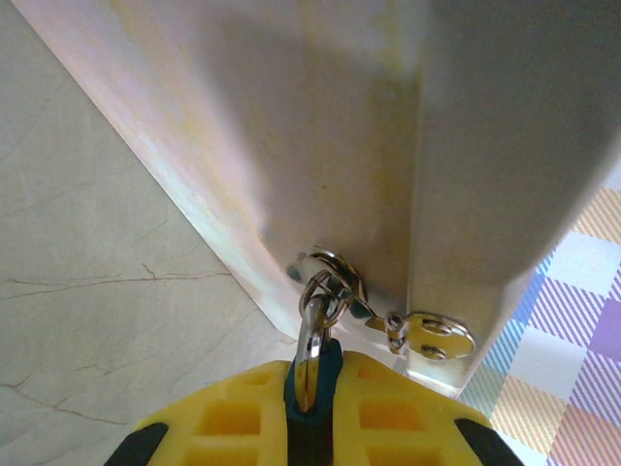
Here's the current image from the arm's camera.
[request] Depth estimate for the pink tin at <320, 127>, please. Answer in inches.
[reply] Approximately 2.2 in.
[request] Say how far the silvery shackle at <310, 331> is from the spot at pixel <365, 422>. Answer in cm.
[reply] Just about 2.0 cm.
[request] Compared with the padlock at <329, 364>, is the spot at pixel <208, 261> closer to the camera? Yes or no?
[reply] no
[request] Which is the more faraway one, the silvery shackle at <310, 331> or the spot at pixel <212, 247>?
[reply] The spot at pixel <212, 247> is more distant.
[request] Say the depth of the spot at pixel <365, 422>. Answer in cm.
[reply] Depth: 6.5 cm.
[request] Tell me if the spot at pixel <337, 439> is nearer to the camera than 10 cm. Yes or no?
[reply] yes
